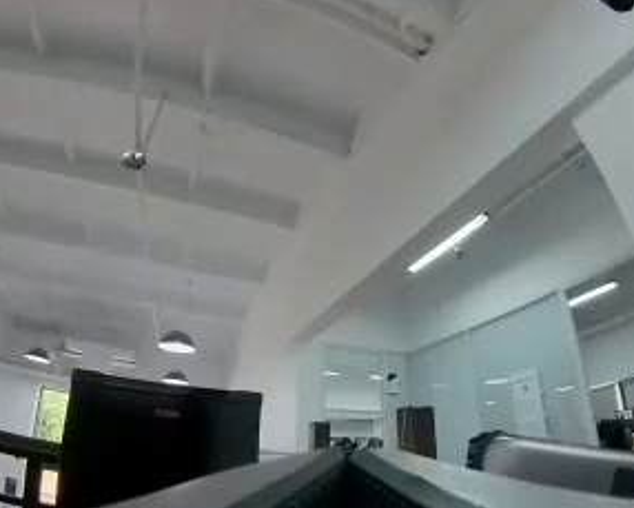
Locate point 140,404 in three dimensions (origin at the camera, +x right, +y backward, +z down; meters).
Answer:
(-0.374, -0.622, 0.307)

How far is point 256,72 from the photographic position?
8.703 feet

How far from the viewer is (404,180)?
2121 millimetres

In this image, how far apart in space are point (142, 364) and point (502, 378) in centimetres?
732.3

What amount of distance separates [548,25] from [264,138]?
241.7cm

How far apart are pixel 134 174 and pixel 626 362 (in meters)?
8.474

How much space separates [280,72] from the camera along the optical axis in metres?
2.652

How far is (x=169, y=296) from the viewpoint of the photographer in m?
6.070

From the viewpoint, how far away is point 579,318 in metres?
5.056

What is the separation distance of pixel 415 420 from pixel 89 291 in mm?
6507

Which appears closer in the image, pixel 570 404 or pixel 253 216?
pixel 570 404

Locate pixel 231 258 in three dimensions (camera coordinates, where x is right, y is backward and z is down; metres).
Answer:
(-1.359, -5.295, 0.060)

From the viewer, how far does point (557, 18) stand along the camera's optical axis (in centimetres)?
114.0

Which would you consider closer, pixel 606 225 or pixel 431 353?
pixel 606 225

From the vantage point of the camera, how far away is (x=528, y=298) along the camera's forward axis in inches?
123.39

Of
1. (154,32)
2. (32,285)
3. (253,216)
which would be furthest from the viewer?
(32,285)

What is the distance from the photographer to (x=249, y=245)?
4948 mm

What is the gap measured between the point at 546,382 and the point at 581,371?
394 millimetres

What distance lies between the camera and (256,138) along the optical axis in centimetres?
339.1

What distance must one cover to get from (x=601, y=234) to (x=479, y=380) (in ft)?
6.825

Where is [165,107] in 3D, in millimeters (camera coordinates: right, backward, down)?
(-1352, -2799, -1314)

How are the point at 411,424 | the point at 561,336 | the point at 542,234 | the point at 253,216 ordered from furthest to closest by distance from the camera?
the point at 253,216, the point at 542,234, the point at 561,336, the point at 411,424

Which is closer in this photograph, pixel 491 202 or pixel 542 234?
pixel 491 202
